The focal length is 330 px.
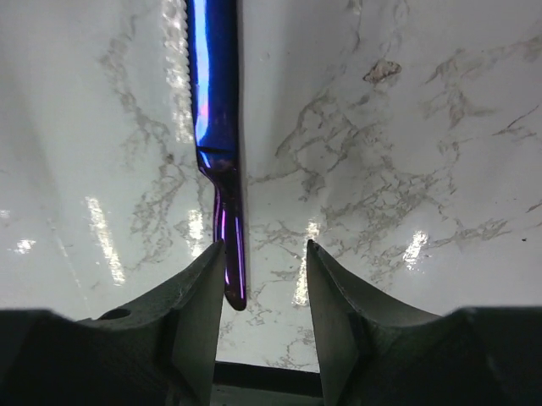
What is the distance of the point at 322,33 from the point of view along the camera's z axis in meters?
0.115

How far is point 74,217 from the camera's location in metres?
0.180

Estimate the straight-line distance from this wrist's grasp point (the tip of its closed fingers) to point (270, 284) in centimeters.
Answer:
5.7

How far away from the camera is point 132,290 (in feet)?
0.705

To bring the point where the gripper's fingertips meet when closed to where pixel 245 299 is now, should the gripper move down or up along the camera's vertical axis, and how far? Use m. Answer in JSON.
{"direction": "down", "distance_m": 0.039}

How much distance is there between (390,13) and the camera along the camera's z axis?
4.30 inches

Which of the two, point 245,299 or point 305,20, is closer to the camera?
point 305,20

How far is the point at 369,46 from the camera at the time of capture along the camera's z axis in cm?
11.6

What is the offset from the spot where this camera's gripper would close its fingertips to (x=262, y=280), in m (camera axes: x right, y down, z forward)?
(-0.002, 0.025, 0.048)

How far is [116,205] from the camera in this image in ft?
0.564

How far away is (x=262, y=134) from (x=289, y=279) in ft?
0.304

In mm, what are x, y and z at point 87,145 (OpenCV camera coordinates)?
(-83, -27, 151)

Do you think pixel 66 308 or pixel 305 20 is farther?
pixel 66 308

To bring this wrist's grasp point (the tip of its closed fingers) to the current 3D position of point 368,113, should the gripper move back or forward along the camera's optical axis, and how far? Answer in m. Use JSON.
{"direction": "back", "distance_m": 0.019}

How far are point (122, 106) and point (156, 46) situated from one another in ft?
0.100

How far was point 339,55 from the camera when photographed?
0.119 metres

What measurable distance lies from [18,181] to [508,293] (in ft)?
0.891

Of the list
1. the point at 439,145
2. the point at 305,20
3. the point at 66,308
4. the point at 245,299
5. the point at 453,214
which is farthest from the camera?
the point at 66,308

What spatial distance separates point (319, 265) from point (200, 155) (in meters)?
0.071

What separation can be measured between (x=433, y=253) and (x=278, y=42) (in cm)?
12.9

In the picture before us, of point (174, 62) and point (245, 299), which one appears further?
point (245, 299)

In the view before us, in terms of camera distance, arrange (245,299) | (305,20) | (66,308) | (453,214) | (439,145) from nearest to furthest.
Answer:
(305,20), (439,145), (453,214), (245,299), (66,308)

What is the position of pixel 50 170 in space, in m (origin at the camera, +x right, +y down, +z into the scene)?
(-0.108, -0.016, 0.161)

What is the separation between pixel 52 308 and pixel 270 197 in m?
0.192

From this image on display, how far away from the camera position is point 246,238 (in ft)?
0.583

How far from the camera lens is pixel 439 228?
0.162m

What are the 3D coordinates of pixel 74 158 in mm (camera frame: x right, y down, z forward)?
(-93, -22, 156)
